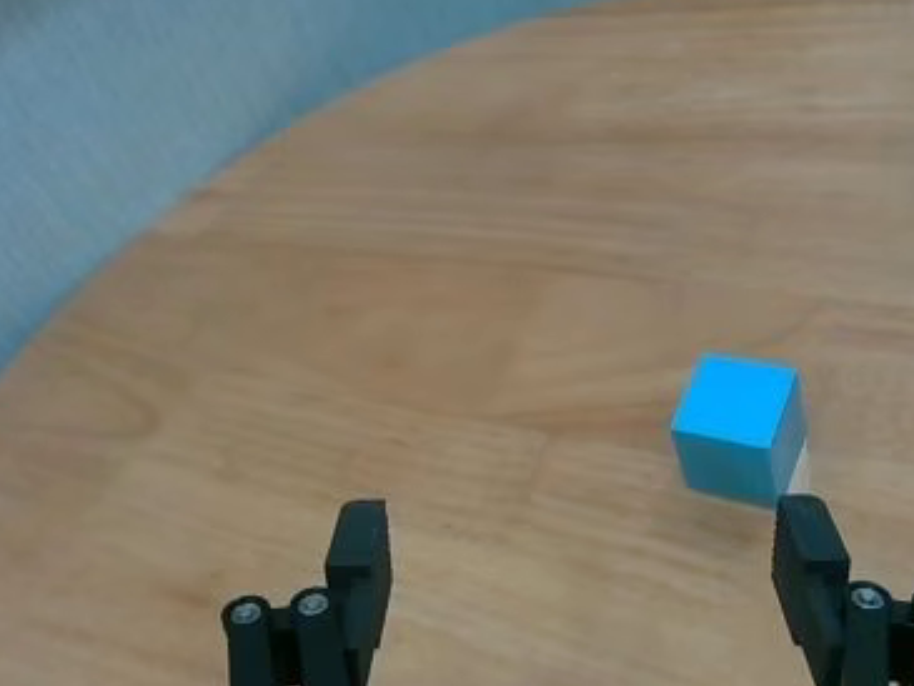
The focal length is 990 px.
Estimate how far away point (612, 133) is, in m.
0.456
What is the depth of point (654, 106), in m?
0.462
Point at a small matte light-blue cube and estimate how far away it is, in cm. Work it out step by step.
Position in the image: (739, 429)
Edge pixels: (723, 494), (756, 362)
Span in the image = √((756 − 723)² + (494 − 362)²) = 136 px
Physical span ≈ 4.1 cm
Distance = focal length × physical span / span in the image = 990 × 4.1 / 136 = 29.8 cm
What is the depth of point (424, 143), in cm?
49.5
